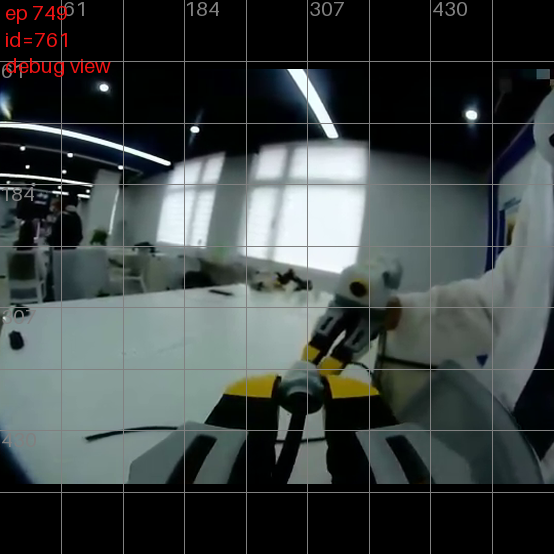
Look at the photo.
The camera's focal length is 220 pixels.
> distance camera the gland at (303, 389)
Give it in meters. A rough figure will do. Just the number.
0.1
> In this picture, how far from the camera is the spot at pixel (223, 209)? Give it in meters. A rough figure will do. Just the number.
3.1
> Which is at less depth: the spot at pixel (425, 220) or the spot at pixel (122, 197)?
spot at pixel (425, 220)
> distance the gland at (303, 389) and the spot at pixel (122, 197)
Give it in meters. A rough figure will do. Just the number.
6.7
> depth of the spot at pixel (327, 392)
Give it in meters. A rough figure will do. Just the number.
0.1
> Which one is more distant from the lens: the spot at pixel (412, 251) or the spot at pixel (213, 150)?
spot at pixel (213, 150)
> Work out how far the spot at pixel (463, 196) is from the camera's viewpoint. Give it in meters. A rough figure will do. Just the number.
1.7
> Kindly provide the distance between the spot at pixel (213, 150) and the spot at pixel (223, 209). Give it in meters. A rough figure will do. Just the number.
1.2
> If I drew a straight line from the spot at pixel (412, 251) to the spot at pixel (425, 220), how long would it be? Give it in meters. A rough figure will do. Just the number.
0.4
